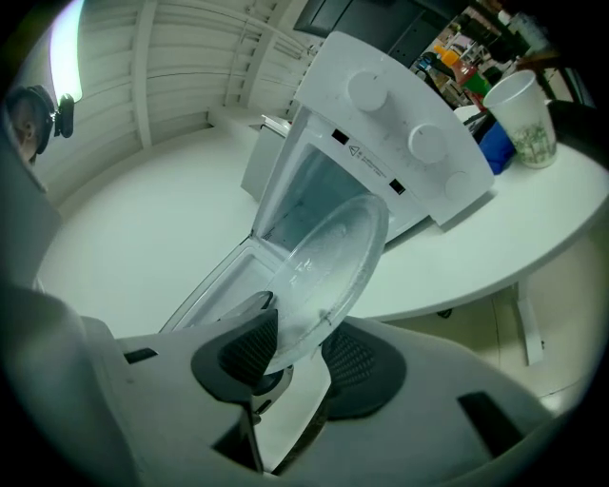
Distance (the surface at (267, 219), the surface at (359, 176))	21.5 cm.
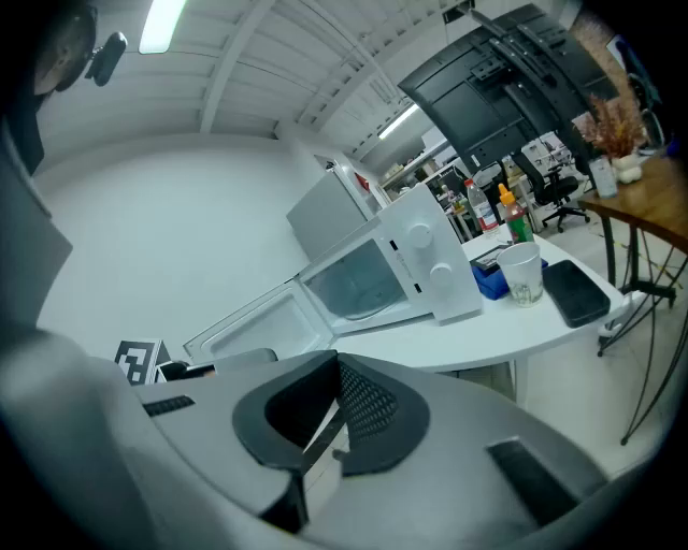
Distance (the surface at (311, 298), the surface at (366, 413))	45.4 cm.
